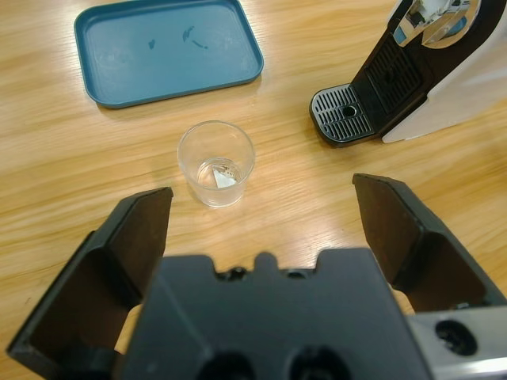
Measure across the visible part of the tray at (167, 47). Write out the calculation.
True size ≈ 24.3 cm
Edge pixels: (80, 62), (251, 29)
Size in the image = √((251 − 80)² + (62 − 29)²) = 174 px
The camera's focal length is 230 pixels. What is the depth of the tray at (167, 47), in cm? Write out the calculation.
Depth = focal length × true size ÷ size in the image = 230 × 24.3 ÷ 174 = 32.1 cm
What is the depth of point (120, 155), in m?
0.290
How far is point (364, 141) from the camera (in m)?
0.341
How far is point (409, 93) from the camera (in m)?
0.256
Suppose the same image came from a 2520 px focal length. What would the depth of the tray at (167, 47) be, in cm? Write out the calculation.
Depth = focal length × true size ÷ size in the image = 2520 × 24.3 ÷ 174 = 351.9 cm
